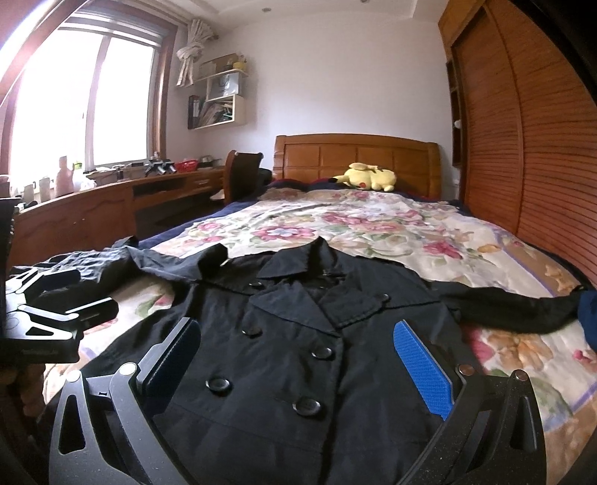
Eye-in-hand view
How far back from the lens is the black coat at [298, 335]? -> 0.28 metres
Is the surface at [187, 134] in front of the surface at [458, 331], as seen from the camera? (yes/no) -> no
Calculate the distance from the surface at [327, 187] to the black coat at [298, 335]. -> 1.43 metres
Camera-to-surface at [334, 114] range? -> 1.70 metres
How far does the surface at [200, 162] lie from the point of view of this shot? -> 1.96 metres
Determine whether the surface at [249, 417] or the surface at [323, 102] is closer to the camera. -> the surface at [249, 417]
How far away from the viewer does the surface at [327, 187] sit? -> 1.57 metres
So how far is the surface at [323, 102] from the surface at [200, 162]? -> 1.27 metres
